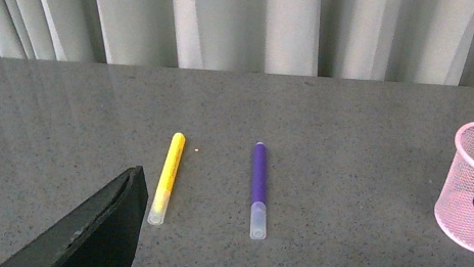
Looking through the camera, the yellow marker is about 41.3 cm away.
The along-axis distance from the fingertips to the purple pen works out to 29.2 cm.
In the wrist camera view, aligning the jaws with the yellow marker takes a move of 12.0 cm to the left and 23.1 cm down.
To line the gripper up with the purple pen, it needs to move 1.9 cm to the left.
